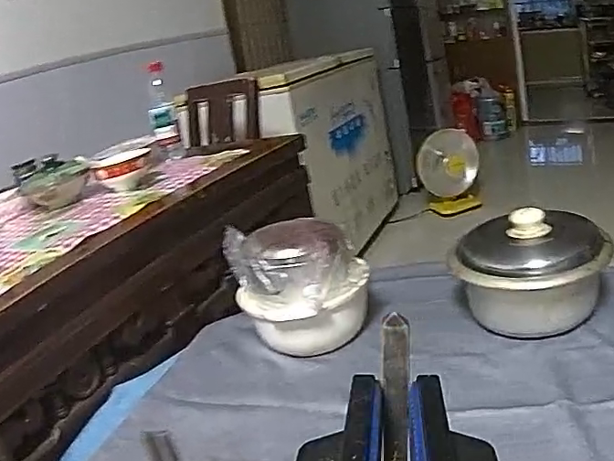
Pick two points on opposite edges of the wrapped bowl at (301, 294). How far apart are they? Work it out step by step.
Physical size ≈ 18.3 cm
Edge pixels: (290, 220), (312, 357)
Size in the image = √((312 - 290)² + (357 - 220)²) = 139 px
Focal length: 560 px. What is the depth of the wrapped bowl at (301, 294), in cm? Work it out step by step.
Depth = focal length · physical size / size in the image = 560 · 18.3 / 139 = 73.7 cm
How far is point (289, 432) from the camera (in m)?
0.593
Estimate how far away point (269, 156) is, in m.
1.083
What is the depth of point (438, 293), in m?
0.850
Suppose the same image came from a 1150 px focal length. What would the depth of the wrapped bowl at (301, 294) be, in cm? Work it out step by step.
Depth = focal length · physical size / size in the image = 1150 · 18.3 / 139 = 151.4 cm
